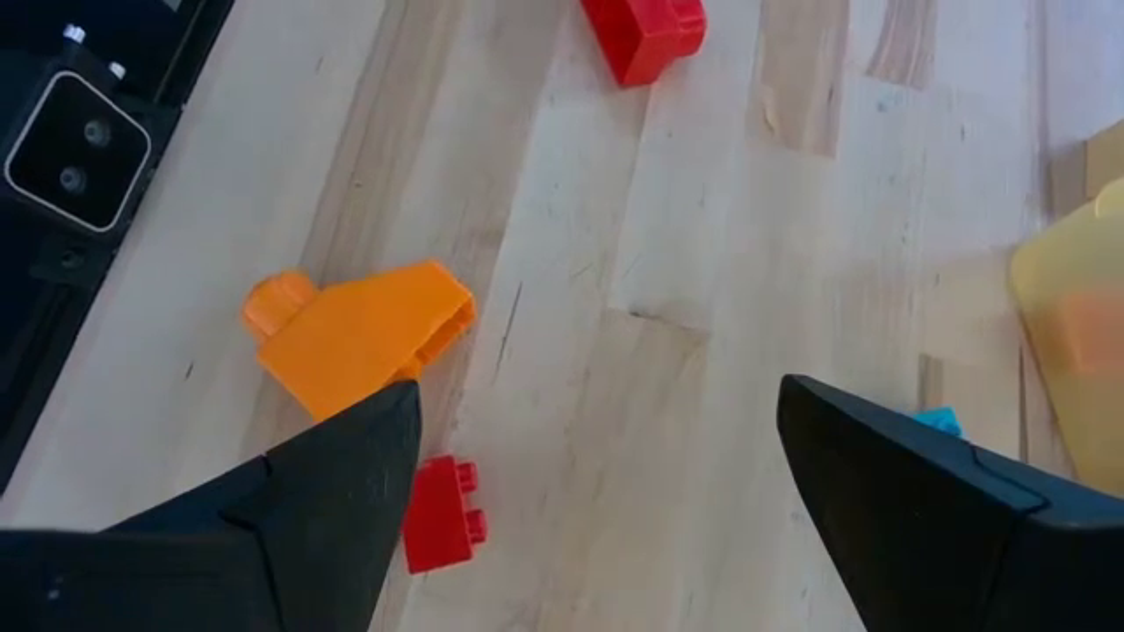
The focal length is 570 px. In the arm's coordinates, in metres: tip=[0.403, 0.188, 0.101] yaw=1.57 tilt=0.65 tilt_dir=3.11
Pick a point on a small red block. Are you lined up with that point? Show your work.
Small red block: at (441, 515)
Going straight down, the gripper lands at: (580, 448)
Offset right in the picture ≈ -0.044 m
Offset up in the picture ≈ -0.022 m
Picture right, in the arm's axes = (cos(yaw), sin(yaw)) = (cos(1.57), sin(1.57)) = (0.001, 1.000)
Picture up, in the arm's axes = (-sin(yaw), cos(yaw)) = (-1.000, 0.001)
Move = offset right × picture right + offset up × picture up = -0.044 × (0.001, 1.000) + (-0.022) × (-1.000, 0.001) = (0.022, -0.044) m
Goal = tip + move = (0.403, 0.188) + (0.022, -0.044) = (0.425, 0.144) m
Distance to move = √(0.022² + (-0.044)²) = 0.049 m
Lined up (within 0.02 m)? 0.049 ≥ 0.02, so no
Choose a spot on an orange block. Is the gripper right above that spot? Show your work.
Orange block: at (360, 334)
Going straight down, the gripper lands at: (580, 448)
Offset right in the picture ≈ -0.073 m
Offset up in the picture ≈ 0.033 m
Picture right, in the arm's axes = (cos(yaw), sin(yaw)) = (cos(1.57), sin(1.57)) = (0.001, 1.000)
Picture up, in the arm's axes = (-sin(yaw), cos(yaw)) = (-1.000, 0.001)
Move = offset right × picture right + offset up × picture up = -0.073 × (0.001, 1.000) + 0.033 × (-1.000, 0.001) = (-0.033, -0.073) m
Goal = tip + move = (0.403, 0.188) + (-0.033, -0.073) = (0.370, 0.115) m
Distance to move = √((-0.033)² + (-0.073)²) = 0.080 m
Lined up (within 0.02 m)? 0.080 ≥ 0.02, so no
